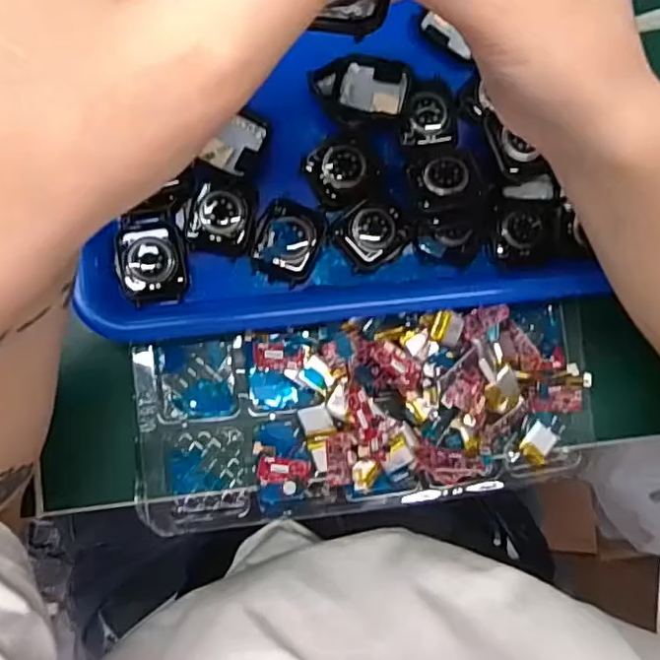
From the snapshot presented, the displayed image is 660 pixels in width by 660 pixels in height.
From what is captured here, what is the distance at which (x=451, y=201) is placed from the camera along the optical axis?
0.34 m

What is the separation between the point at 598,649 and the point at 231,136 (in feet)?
1.02

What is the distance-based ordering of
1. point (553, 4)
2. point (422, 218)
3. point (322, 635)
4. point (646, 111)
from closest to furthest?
point (553, 4) < point (646, 111) < point (322, 635) < point (422, 218)

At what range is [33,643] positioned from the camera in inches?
10.30

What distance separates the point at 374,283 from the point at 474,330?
6.4 centimetres

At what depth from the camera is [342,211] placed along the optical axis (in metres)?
0.34

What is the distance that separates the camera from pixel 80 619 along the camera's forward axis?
530 mm

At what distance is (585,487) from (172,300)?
69.8 cm

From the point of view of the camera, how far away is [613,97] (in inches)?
7.63

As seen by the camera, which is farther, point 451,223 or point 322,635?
point 451,223

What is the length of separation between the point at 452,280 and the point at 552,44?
18.2cm

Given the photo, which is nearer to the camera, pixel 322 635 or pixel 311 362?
pixel 322 635

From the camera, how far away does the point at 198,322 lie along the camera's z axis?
0.34 m

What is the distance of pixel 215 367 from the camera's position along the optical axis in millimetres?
353

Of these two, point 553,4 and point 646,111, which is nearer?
point 553,4

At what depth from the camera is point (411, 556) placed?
36.0 centimetres

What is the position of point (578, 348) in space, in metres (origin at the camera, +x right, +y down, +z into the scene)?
(0.150, 0.011, 0.366)

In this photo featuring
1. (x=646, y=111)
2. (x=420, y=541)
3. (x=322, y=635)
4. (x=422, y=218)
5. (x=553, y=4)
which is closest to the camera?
(x=553, y=4)

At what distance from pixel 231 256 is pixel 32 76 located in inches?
8.91

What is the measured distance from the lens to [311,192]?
0.35 metres

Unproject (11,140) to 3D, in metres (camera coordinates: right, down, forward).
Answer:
(-0.063, -0.037, 0.120)

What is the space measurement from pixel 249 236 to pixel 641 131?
20.2 cm

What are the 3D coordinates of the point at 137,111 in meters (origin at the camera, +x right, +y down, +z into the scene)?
(-0.037, -0.042, 0.117)
